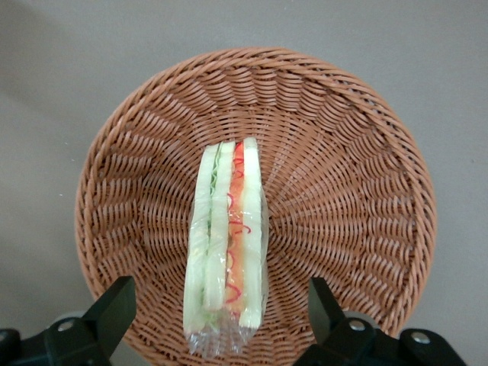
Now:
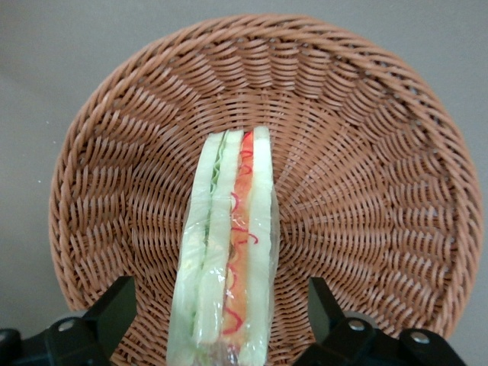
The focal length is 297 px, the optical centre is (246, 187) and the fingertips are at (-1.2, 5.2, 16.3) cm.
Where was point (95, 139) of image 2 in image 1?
[111, 155]
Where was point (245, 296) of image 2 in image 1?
[243, 274]
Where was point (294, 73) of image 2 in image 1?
[274, 92]
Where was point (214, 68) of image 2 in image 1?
[208, 91]
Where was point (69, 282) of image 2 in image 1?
[94, 278]
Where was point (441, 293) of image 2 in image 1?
[408, 268]
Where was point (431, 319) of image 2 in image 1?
[401, 291]
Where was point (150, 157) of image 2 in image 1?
[157, 168]
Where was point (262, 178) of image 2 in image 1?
[252, 180]
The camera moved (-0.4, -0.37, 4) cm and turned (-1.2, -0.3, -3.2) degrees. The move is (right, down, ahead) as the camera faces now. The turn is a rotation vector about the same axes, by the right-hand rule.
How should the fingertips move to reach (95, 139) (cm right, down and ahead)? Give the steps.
Match in image 1: (111, 155)
Lens distortion: small
Without the rotation = (111, 155) rotated by (1.2, 0.3, 3.2) degrees = (115, 141)
Shift in x = 115 − 95 = 20 px
Pixels from centre = 115 − 246 = -131 px
Depth = (focal length × move right − pixels from centre × move ahead) ÷ shift = (297 × (-0.4) − (-131) × 4) ÷ 20 = (-118.8 − (-524)) ÷ 20 = 405.2 ÷ 20 = 20.3 cm
Right of the camera = (x − centre x) × depth ÷ focal length = (95 − 246) × 20.3 ÷ 297 = -10.3 cm
Down from the camera = (y − centre y) × depth ÷ focal length = (139 − 187) × 20.3 ÷ 297 = -3.3 cm
From the fingertips = (right, down, depth) − fingertips = (-10.3, -3.3, 20.3) − (-1.2, 5.2, 16.3) = (-9.1, -8.5, 4.0) cm
Would the fingertips close on that exact spot? no
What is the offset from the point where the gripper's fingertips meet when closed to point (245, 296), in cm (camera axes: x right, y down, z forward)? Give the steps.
Match in image 1: (243, 274)
Lens distortion: small
Without the rotation = (243, 274) rotated by (1.2, 0.3, 3.2) degrees = (240, 267)
Shift in y = 267 − 296 = -29 px
Pixels from centre = 267 − 187 = 80 px
Depth = (focal length × move down − pixels from centre × move ahead) ÷ shift = (297 × (-0.37) − 80 × 4) ÷ (-29) = (-109.89 − 320) ÷ (-29) = -429.89 ÷ (-29) = 14.8 cm
Right of the camera = (x − centre x) × depth ÷ focal length = (245 − 246) × 14.8 ÷ 297 = 0.0 cm
Down from the camera = (y − centre y) × depth ÷ focal length = (296 − 187) × 14.8 ÷ 297 = 5.4 cm
From the fingertips = (right, down, depth) − fingertips = (0.0, 5.4, 14.8) − (-1.2, 5.2, 16.3) = (1.2, 0.2, -1.5) cm
Would the fingertips close on that exact spot? yes
